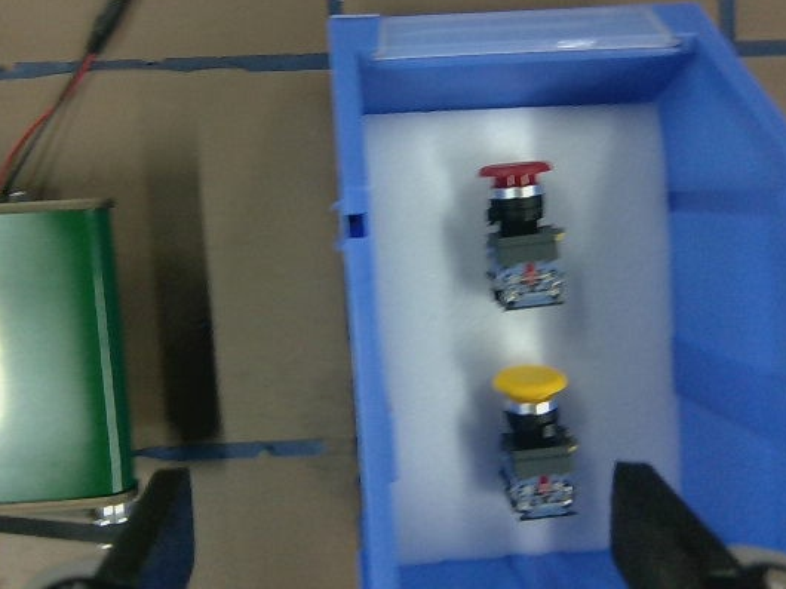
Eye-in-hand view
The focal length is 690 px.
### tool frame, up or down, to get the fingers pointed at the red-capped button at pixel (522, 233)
Up.

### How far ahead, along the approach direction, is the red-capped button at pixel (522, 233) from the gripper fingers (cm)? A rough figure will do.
22 cm.

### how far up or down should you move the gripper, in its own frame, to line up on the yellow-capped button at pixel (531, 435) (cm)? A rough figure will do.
Down: 8 cm.

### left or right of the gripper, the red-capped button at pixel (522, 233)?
Right.

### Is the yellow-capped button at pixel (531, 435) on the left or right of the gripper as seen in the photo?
Right.

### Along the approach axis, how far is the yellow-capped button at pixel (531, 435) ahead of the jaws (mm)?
217 mm.

